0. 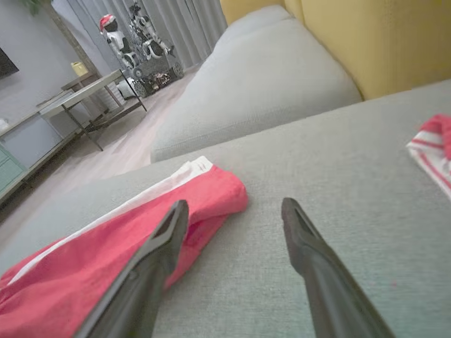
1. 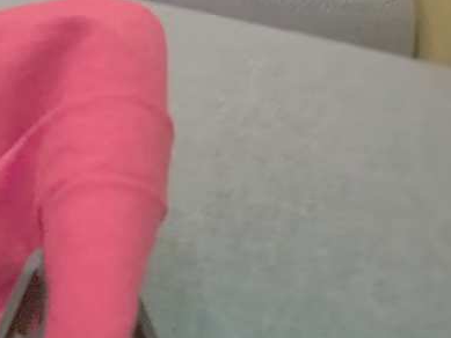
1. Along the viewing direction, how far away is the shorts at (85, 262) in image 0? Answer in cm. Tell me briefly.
24 centimetres.
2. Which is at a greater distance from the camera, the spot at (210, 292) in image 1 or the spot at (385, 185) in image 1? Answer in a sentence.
The spot at (385, 185) in image 1 is more distant.
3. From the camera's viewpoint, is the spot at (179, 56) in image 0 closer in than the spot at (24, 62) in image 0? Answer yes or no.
No.
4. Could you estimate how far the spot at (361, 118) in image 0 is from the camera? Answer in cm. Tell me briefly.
Close to 30 centimetres.
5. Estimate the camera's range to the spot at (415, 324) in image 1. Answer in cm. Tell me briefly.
About 18 centimetres.
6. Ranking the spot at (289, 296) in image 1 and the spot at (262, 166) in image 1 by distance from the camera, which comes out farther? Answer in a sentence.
The spot at (262, 166) in image 1 is the more distant one.
